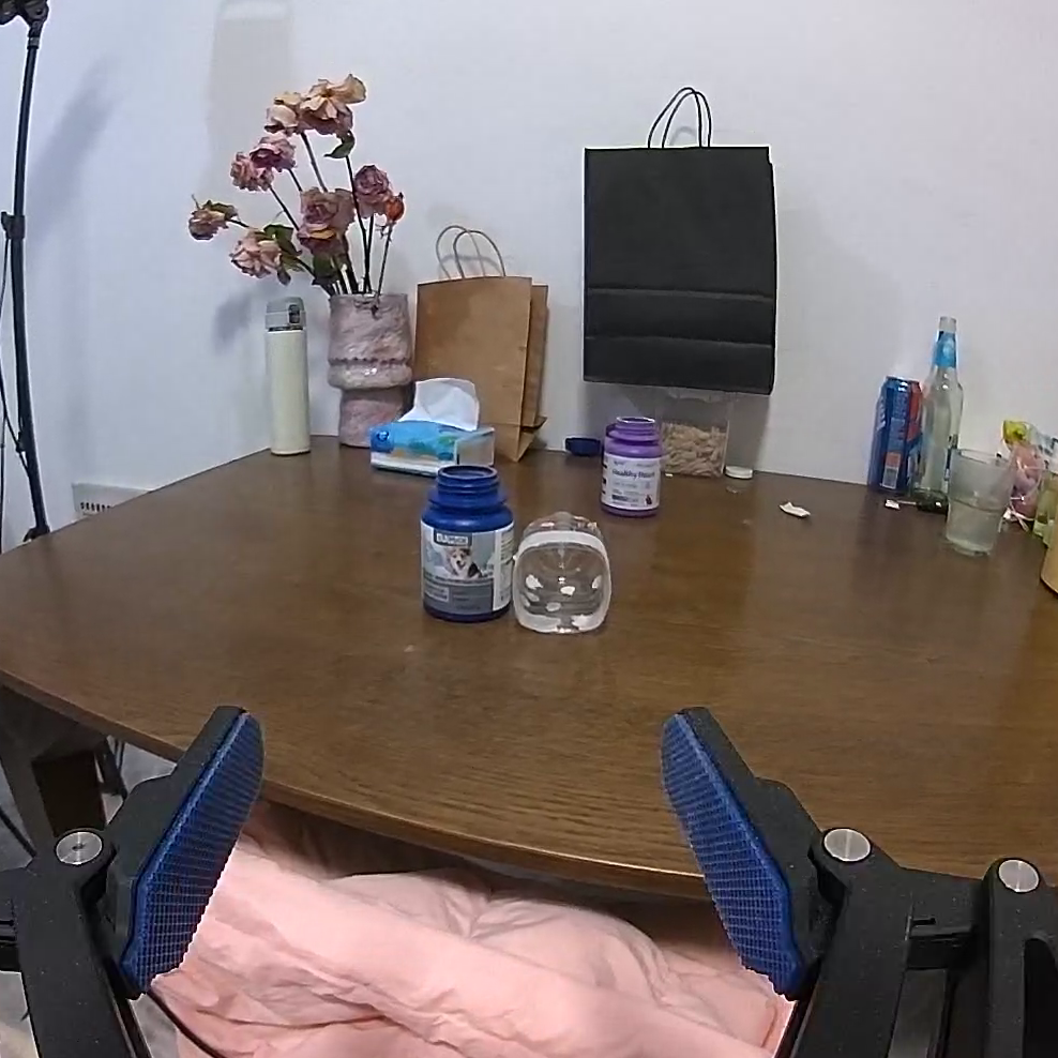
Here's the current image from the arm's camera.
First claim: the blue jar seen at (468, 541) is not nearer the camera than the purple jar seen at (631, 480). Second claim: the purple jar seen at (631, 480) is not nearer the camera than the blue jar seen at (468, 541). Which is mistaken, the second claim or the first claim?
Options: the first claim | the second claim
the first claim
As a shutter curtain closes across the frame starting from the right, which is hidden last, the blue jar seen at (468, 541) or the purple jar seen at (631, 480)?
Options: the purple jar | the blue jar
the blue jar
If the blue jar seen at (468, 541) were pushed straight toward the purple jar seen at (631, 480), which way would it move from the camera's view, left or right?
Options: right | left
right
